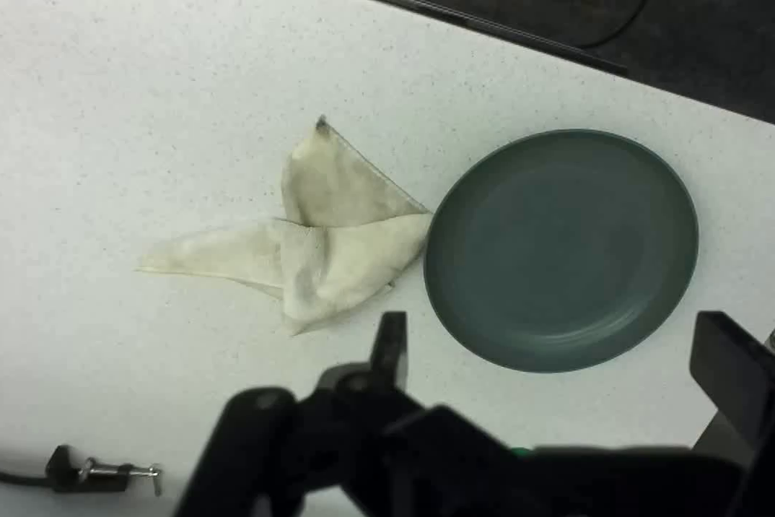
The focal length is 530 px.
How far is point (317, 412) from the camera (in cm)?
11.3
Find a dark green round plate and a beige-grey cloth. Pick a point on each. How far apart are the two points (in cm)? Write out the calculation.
Dark green round plate: pixel (562, 242), depth ≈ 50.9 cm
Beige-grey cloth: pixel (322, 258), depth ≈ 48.5 cm
Gap in the image plane ≈ 22.6 cm
Depth gap = 50.9 - 48.5 = 2.4 cm
Straight-line distance = √(gap in the image plane² + depth gap²) = √(22.6² + 2.4²) = 22.7 cm
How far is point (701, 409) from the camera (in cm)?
61.7
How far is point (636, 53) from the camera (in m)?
1.277
